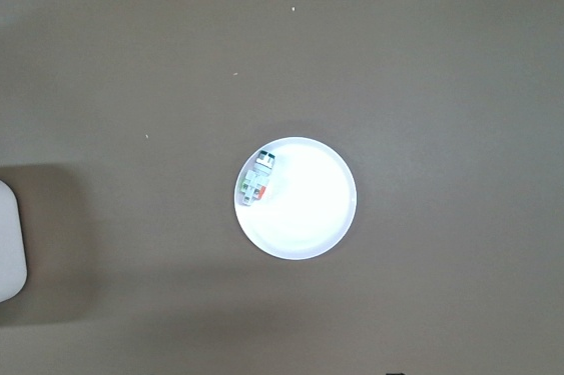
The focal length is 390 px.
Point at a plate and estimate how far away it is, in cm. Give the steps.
Location: (310, 215)
Opposite edges: (234, 198), (357, 198)
Size in pixels = 357 - 234 = 123 px
Actual size ≈ 18.4 cm
Depth = focal length · actual size / size in pixels = 390 · 18.4 / 123 = 58.3 cm
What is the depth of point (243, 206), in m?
0.592
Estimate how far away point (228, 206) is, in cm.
60.5
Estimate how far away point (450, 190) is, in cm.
59.2
